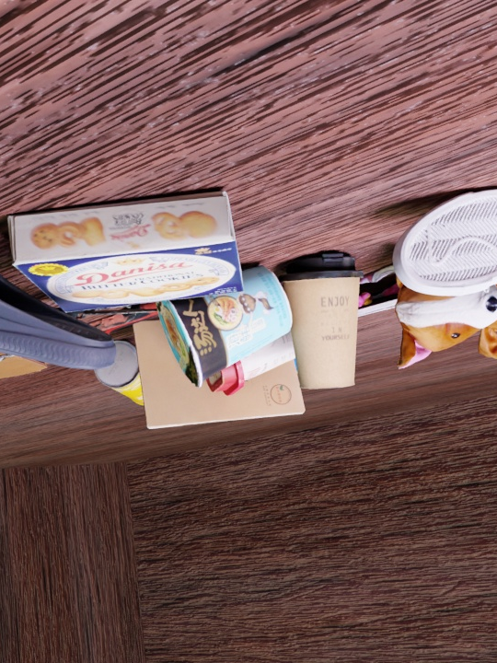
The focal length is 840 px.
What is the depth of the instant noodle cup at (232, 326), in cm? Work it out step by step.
Edge pixels: (170, 347), (287, 297)
Physical span across the line of sight ≈ 13.4 cm
Apparent span = √((287 - 170)² + (347 - 297)²) = 127 px
Depth = focal length · physical span / apparent span = 840 · 13.4 / 127 = 88.6 cm
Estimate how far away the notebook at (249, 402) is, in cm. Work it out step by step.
Edge pixels: (141, 375), (297, 375)
Physical span across the line of sight ≈ 20.3 cm
Apparent span = 297 - 141 = 156 px
Depth = focal length · physical span / apparent span = 840 · 20.3 / 156 = 109.3 cm
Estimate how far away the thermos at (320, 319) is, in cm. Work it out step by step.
Edge pixels: (317, 252), (343, 387)
Physical span across the line of sight ≈ 15.1 cm
Apparent span = √((343 - 317)² + (387 - 252)²) = 137 px
Depth = focal length · physical span / apparent span = 840 · 15.1 / 137 = 92.6 cm
